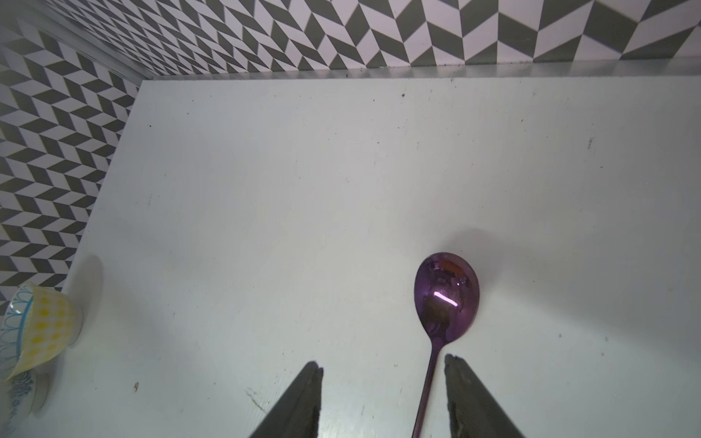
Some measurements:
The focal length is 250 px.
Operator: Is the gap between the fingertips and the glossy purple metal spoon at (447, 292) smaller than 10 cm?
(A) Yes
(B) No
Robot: A
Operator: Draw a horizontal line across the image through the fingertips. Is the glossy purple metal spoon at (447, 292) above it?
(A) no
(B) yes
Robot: B
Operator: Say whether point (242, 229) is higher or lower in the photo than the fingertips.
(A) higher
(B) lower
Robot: A
